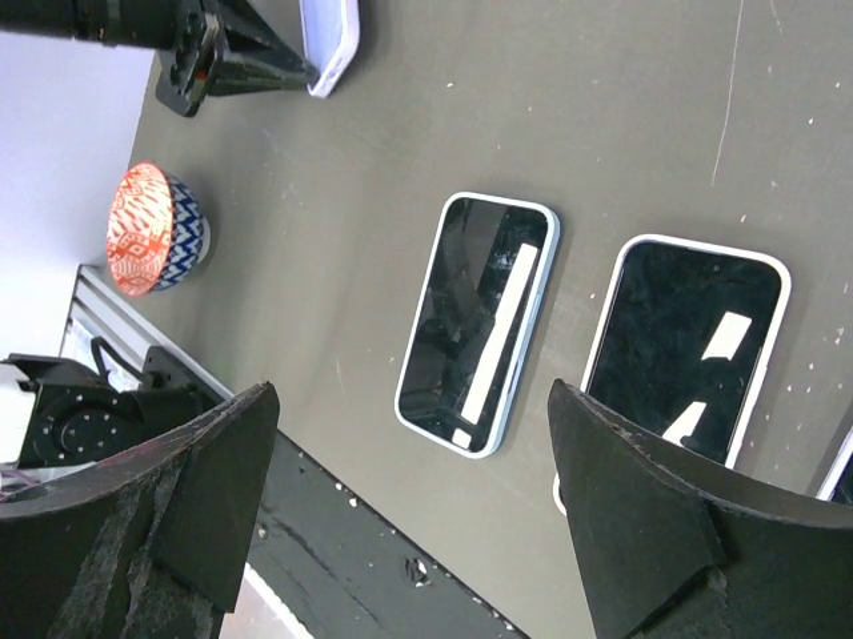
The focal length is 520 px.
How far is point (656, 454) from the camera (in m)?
0.093
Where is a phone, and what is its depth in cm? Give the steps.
Pixel: (496, 242)
Opposite edges: (440, 444), (507, 198)
Apparent size = √((507 - 440)² + (444 - 198)²) = 255 px
Physical size ≈ 15.2 cm
Depth = focal length × physical size / apparent size = 520 × 15.2 / 255 = 31.0 cm
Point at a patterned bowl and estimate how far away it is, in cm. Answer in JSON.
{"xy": [157, 233], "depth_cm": 45.2}
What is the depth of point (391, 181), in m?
0.364
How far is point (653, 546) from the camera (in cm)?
8.4
